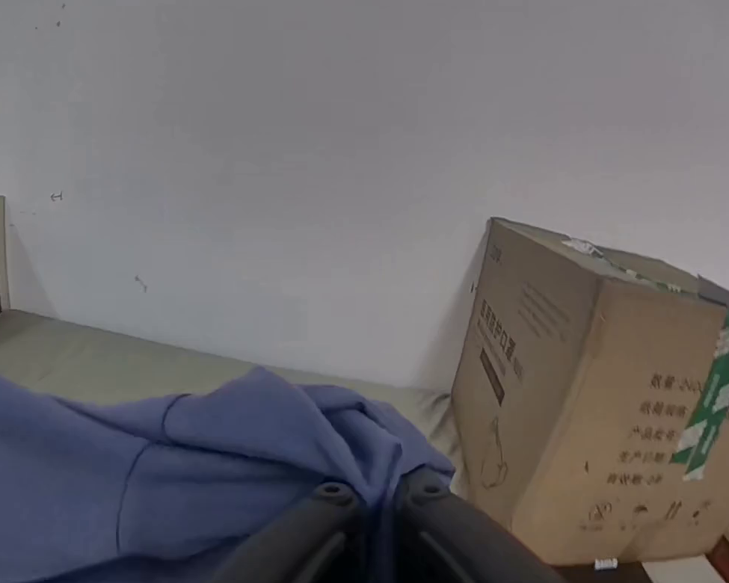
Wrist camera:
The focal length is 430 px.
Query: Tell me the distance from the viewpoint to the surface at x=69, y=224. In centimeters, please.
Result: 109.8 centimeters, roughly.
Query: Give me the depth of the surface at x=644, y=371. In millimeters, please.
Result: Depth: 483 millimeters.
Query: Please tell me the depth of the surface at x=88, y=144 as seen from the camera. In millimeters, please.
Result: 1033 millimeters.
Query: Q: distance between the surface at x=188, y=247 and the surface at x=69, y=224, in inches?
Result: Straight line: 17.0 inches.
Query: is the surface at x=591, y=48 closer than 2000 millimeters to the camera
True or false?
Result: True.
